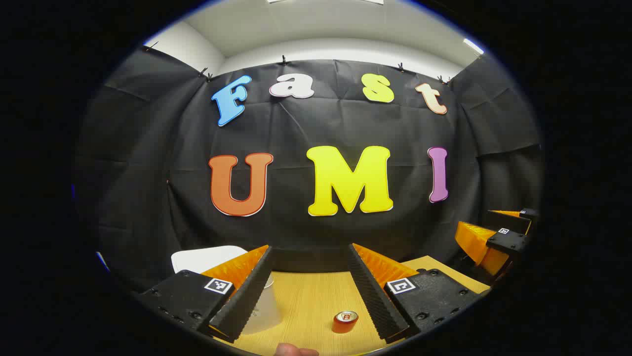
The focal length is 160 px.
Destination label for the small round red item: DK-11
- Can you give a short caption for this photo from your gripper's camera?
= Colourful letters above a robot gripper
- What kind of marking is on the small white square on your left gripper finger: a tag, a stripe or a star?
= Tag
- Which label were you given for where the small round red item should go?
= The small round red item should go to DK-11.
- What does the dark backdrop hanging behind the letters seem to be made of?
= Black fabric
- Which has the lower depth value, the light wooden table near (306, 301) or the spot at (271, 146)?
= light wooden table near (306, 301)
- Measure the straight-line distance from the spot at (257, 192) to the light wooden table near (306, 301). Answer in cm. A rough figure will do.
= 51
- please estimate depth for the spot at (414, 115)
Answer in cm. A rough figure will do.
= 60
